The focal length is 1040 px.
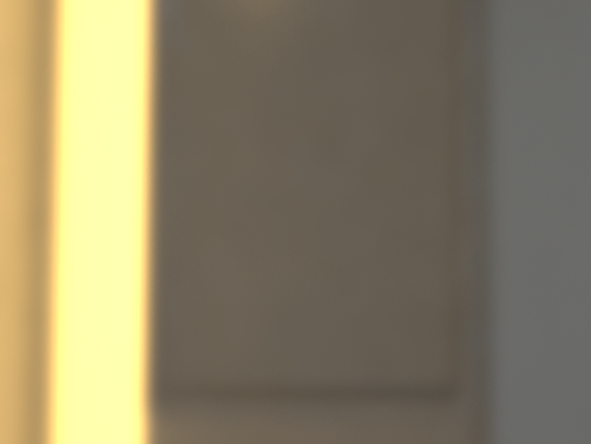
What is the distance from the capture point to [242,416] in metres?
0.25

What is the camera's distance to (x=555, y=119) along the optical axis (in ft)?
0.79

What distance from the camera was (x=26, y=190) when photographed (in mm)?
252

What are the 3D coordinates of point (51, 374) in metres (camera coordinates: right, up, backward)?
(-0.06, -0.04, -0.25)

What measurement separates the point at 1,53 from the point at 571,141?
14 cm

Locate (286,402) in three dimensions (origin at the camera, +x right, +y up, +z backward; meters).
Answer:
(0.00, -0.04, -0.25)

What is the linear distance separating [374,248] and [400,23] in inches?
2.1

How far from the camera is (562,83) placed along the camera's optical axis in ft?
0.79

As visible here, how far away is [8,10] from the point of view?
25cm

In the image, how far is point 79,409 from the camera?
0.83ft

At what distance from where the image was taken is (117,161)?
0.25m

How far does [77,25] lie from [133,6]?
0.01 meters

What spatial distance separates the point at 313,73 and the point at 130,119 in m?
0.04

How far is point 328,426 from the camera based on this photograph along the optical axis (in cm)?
25

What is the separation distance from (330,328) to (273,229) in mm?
27

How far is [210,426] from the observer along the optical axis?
0.25 meters

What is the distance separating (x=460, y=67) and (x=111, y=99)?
83 millimetres

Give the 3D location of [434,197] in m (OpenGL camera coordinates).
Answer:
(0.03, 0.01, -0.24)
